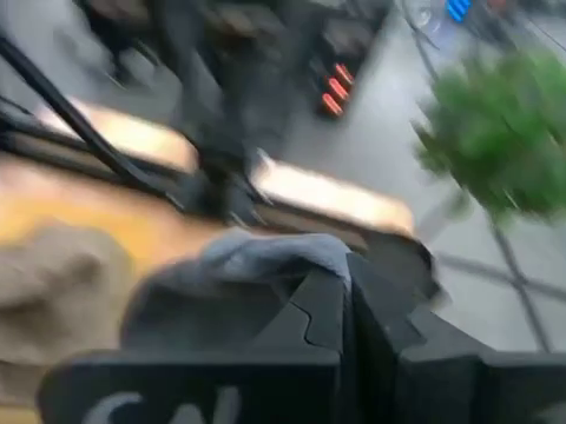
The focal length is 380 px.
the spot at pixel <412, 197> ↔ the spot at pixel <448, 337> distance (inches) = 96
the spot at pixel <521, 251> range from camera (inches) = 96
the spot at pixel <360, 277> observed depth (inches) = 3
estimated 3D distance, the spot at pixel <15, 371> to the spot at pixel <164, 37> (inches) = 13
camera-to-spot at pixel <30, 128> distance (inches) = 26
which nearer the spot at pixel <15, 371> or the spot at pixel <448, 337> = spot at pixel <448, 337>
